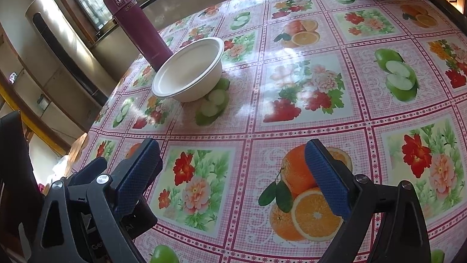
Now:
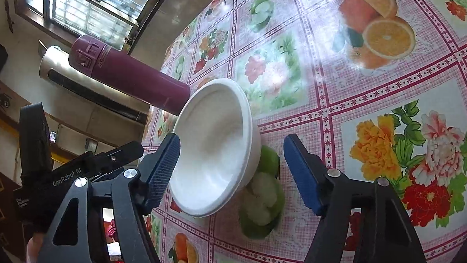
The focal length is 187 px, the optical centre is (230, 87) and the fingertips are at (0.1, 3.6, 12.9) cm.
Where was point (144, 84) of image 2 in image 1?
[145, 37]
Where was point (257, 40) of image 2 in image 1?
[233, 33]
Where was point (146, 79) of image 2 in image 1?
[148, 34]
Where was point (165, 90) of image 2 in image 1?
[157, 48]
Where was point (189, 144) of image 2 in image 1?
[172, 72]
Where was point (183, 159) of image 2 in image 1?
[166, 79]
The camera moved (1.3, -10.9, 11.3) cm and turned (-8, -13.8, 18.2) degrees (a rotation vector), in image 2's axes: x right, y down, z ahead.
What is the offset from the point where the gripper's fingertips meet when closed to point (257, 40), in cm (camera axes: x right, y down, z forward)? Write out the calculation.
In image 1: (233, 33)
Lens distortion: small
Corrected for the turn = (233, 33) rotated by (8, 13.8, -18.2) degrees = (257, -3)
Disparity in y = -3 - 40 = -43 px
Pixels from centre = -3 - 87 = -90 px
Depth = (focal length × move down - pixels from centre × move ahead) / disparity = (187 × (-10.9) - (-90) × 11.3) / (-43) = (-2038.3 - (-1017)) / (-43) = -1021.3 / (-43) = 23.8 cm
Right of the camera ≈ 3.6 cm
Down from the camera ≈ -6.2 cm
From the fingertips = (right, down, depth) - fingertips = (3.6, -6.2, 23.8) - (0.1, 3.6, 12.9) = (3.5, -9.8, 10.9) cm
Between the fingers? no
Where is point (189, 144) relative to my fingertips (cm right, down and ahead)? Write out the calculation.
In image 1: (172, 72)
Lens distortion: small
Corrected for the turn = (172, 72) rotated by (8, 13.8, -18.2) degrees = (212, 58)
Disparity in y = 58 - 144 = -86 px
Pixels from centre = 58 - 87 = -29 px
Depth = (focal length × move down - pixels from centre × move ahead) / disparity = (187 × (-10.9) - (-29) × 11.3) / (-86) = (-2038.3 - (-327.7)) / (-86) = -1710.6 / (-86) = 19.9 cm
Right of the camera ≈ -4.6 cm
Down from the camera ≈ 6.3 cm
From the fingertips = (right, down, depth) - fingertips = (-4.6, 6.3, 19.9) - (0.1, 3.6, 12.9) = (-4.7, 2.7, 7.0) cm
Between the fingers? no
